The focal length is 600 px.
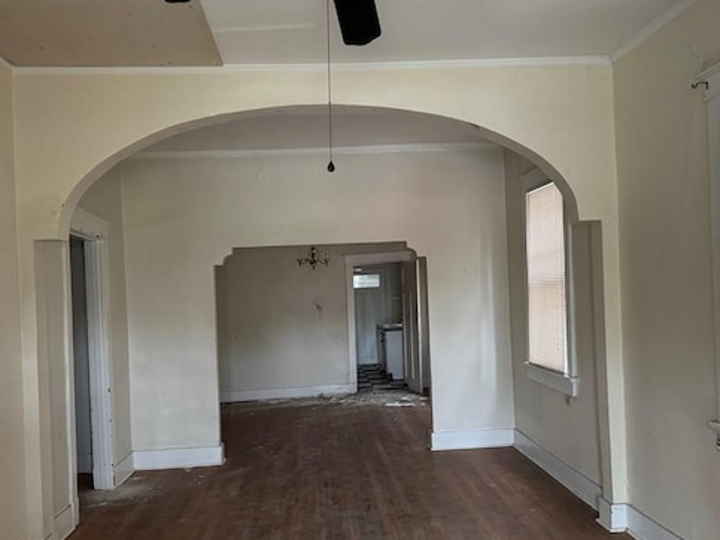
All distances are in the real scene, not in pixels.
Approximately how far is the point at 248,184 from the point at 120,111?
1.88 m

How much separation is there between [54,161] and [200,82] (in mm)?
898

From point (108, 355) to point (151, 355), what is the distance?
0.58 m

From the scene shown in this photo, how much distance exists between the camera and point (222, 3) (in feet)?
8.74

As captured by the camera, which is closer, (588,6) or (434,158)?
(588,6)

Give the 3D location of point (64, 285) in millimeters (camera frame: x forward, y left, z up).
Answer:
(3643, 1797, -98)

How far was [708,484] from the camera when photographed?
2.64m

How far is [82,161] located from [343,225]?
2.35 m

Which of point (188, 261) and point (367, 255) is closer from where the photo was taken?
point (188, 261)

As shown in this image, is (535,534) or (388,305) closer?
(535,534)

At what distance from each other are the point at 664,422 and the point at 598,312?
2.38ft

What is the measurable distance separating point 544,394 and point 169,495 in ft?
9.56

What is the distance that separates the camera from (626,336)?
3330 mm

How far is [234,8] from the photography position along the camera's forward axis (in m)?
2.71

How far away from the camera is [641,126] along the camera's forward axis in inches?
125

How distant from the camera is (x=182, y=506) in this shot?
13.3 feet

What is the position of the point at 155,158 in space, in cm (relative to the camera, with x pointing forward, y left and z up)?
(510, 173, 93)

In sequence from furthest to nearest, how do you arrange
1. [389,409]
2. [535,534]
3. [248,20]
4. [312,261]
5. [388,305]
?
[388,305] > [312,261] > [389,409] > [535,534] > [248,20]

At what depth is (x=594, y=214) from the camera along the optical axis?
11.2ft

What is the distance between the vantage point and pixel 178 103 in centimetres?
333

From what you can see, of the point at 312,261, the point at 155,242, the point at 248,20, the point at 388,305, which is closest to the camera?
the point at 248,20

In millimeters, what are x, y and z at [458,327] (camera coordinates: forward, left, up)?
(5295, -876, -514)

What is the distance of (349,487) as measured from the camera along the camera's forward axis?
4342 millimetres
